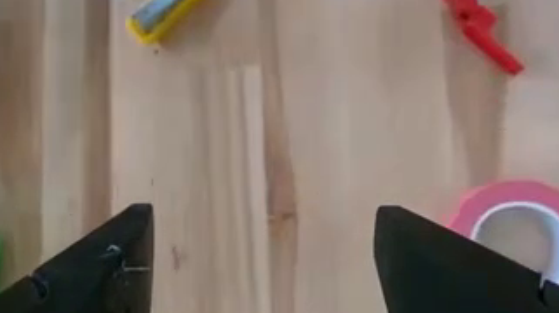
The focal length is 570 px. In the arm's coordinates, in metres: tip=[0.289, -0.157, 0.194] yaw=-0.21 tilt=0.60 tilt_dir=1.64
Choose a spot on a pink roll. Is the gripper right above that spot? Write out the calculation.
Pink roll: at (532, 233)
Spot straight below the gripper: (304, 260)
Gap right in the image ≈ 0.107 m
Gap up in the image ≈ 0.011 m
Image right, in the arm's axes = (cos(yaw), sin(yaw)) = (cos(-0.21), sin(-0.21)) = (0.978, -0.208)
Image up, in the arm's axes = (-sin(yaw), cos(yaw)) = (0.208, 0.978)
Move = gap right × image right + gap up × image up = 0.107 × (0.978, -0.208) + 0.011 × (0.208, 0.978) = (0.107, -0.011) m
Goal = tip + move = (0.289, -0.157) + (0.107, -0.011) = (0.396, -0.168) m
Length of the move = √(0.107² + (-0.011)²) = 0.108 m
Lined up (within 0.02 m)? 0.108 ≥ 0.02, so no
